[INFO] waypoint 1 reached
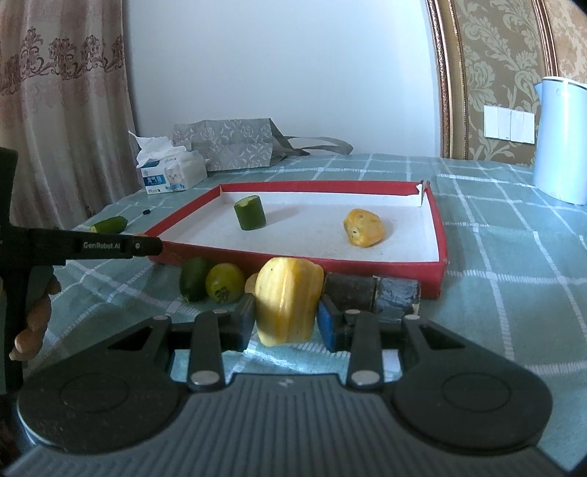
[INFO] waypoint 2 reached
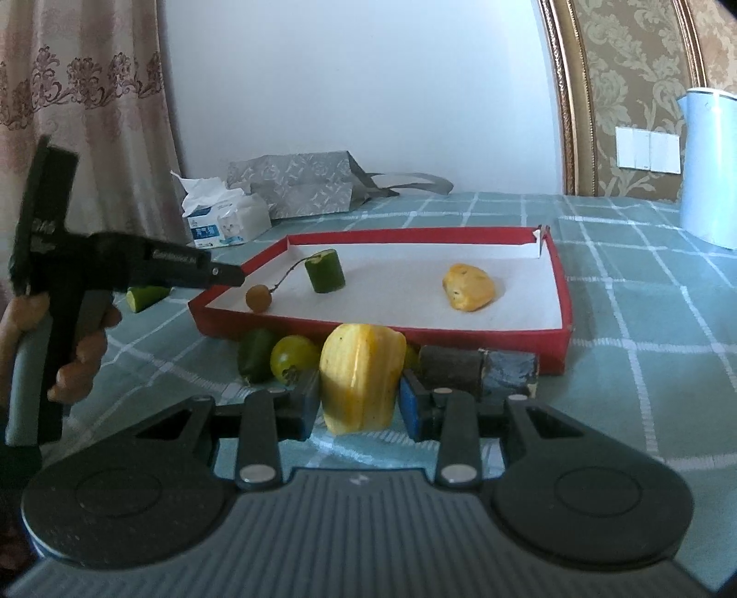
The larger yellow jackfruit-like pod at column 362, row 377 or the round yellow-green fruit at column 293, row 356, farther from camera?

The round yellow-green fruit.

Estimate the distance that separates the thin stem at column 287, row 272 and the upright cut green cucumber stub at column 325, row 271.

Approximately 9.4 cm.

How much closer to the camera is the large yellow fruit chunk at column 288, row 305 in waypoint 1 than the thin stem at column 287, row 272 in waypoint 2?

29.1 cm.

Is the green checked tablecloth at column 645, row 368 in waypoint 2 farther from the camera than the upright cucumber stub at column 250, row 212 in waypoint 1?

No.

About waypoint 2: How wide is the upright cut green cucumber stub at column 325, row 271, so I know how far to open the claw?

Approximately 3.4 cm.

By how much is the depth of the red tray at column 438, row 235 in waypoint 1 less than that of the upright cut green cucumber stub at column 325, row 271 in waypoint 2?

10.9 cm.

